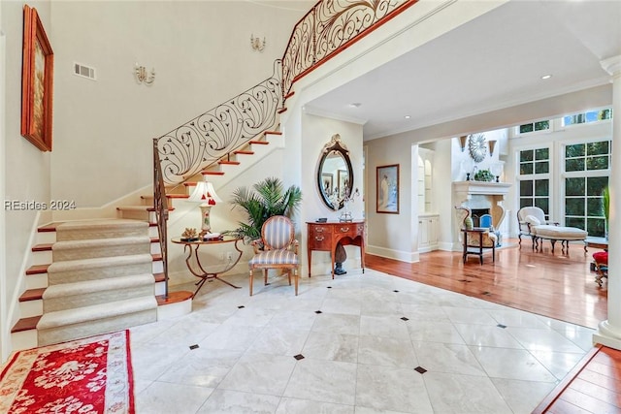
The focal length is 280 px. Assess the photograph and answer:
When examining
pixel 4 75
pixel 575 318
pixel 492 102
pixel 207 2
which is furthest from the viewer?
pixel 207 2

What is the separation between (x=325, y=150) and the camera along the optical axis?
484cm

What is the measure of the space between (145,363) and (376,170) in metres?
5.59

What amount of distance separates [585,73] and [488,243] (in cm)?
343

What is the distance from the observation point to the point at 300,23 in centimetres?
470

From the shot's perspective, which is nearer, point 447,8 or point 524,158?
point 447,8

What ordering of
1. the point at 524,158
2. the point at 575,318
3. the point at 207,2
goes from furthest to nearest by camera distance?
the point at 524,158 → the point at 207,2 → the point at 575,318

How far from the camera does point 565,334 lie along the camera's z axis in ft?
8.57

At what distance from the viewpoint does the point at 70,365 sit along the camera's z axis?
6.97 feet

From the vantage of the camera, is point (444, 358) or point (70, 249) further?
point (70, 249)

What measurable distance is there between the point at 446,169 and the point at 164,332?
699 cm

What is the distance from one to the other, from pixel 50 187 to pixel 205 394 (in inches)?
167

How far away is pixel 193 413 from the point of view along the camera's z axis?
164 cm

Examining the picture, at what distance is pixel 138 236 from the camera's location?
3.54 metres

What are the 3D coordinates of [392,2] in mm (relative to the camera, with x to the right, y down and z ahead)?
(892, -2226, 3016)

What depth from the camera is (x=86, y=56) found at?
4.42 m

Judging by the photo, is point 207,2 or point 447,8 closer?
point 447,8

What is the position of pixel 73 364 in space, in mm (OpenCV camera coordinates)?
(-1831, 1213, 2141)

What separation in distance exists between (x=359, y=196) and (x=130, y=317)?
3.95m

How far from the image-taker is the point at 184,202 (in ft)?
13.9

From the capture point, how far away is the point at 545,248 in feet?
23.0

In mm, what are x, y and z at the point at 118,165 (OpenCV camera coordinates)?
(-3266, -711, 4727)

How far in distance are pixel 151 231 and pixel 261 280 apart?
68.2 inches
